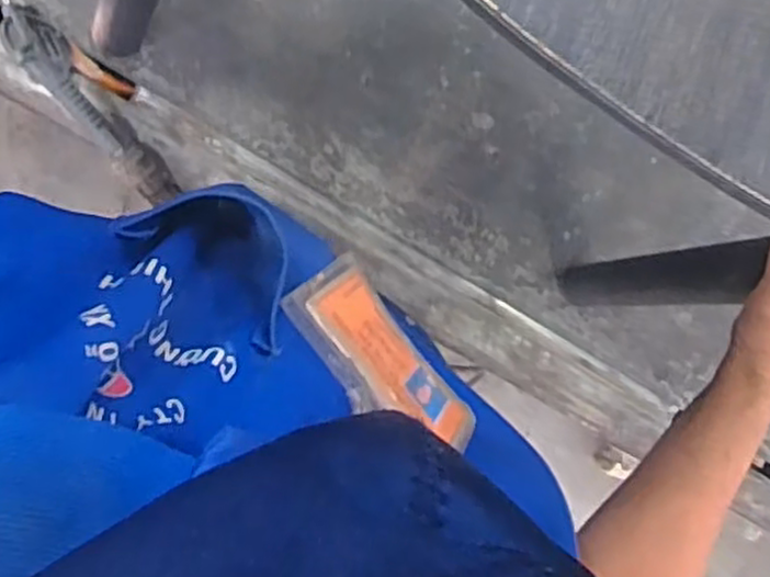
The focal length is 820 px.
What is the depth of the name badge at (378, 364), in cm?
35.3
